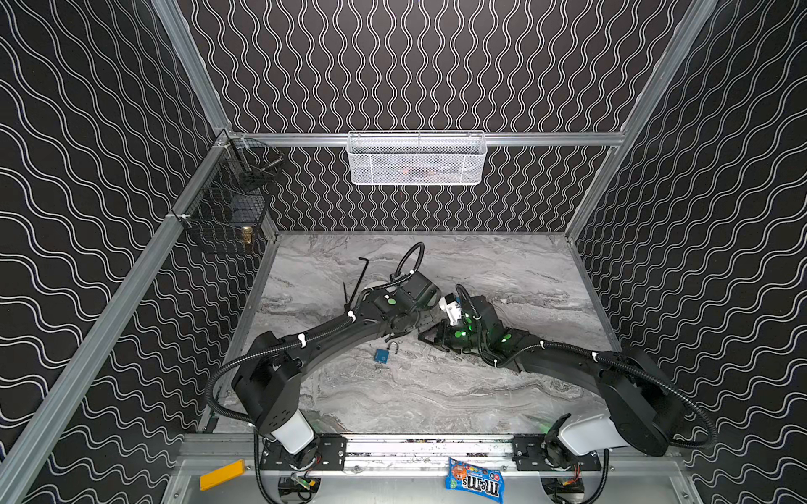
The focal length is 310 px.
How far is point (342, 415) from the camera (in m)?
0.82
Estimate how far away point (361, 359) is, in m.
0.91
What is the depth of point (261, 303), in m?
1.03
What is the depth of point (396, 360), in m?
0.91
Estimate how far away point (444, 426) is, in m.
0.80
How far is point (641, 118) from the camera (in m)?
0.88
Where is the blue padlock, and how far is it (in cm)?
(381, 355), 90.8 cm
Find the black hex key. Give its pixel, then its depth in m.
(362, 274), 1.101 m
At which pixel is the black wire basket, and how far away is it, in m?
(228, 212), 0.931 m
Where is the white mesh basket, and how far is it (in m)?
(454, 162), 0.959 m
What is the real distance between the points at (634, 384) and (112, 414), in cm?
88.4
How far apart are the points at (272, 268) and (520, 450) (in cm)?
94.8
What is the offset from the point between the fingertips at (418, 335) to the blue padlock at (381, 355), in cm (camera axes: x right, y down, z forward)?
-10.5, 7.7, 8.3
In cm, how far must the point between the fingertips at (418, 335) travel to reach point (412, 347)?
12.1
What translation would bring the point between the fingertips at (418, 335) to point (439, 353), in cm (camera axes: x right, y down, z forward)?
6.6, 7.5, 9.6
